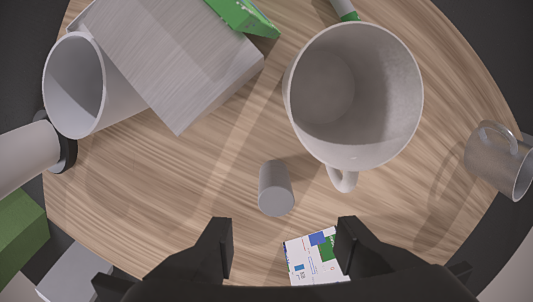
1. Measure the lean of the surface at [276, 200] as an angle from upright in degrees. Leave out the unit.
90
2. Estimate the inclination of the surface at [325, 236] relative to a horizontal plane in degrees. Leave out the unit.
64
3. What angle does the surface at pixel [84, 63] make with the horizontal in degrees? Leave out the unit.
89
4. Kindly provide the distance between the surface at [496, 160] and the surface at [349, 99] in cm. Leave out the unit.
19.7
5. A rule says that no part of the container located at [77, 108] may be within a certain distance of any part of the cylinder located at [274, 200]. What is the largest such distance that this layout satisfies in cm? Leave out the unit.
11.4
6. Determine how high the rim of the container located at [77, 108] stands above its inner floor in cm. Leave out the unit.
8.7
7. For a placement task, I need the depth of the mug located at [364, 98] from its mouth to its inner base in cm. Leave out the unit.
9.2
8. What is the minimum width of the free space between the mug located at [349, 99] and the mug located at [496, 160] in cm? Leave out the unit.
15.6
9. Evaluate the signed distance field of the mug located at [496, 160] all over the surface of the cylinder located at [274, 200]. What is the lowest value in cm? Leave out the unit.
22.8
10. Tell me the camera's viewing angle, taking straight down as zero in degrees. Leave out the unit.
19
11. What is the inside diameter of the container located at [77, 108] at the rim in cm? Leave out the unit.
6.4
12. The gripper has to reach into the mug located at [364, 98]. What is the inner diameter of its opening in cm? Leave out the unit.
7.5
